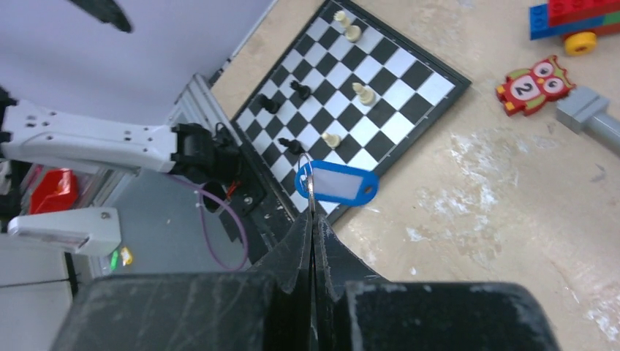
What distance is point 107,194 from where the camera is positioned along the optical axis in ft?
2.911

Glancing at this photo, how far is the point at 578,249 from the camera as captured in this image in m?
0.334

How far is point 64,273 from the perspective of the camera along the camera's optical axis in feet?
8.105

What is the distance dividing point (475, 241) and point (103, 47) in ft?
2.483

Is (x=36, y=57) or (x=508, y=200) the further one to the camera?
(x=36, y=57)

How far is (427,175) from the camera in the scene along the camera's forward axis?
0.435 m

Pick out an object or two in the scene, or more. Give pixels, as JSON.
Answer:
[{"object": "keyring", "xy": [338, 183]}]

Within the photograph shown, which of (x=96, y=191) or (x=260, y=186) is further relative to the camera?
(x=96, y=191)

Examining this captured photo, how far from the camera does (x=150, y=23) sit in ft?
2.119

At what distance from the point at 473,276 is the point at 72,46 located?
2.612ft

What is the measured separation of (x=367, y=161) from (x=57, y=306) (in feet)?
9.203

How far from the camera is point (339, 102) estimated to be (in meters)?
0.510

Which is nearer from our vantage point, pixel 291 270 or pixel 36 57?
pixel 291 270

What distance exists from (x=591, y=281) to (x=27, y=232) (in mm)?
965

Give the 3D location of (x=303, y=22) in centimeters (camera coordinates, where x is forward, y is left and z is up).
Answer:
(61.6, 2.3, 30.7)

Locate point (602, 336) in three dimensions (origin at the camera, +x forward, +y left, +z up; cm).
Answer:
(31.3, -28.5, -15.5)

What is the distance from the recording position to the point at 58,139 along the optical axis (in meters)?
0.404

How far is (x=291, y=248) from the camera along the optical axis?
0.320 ft
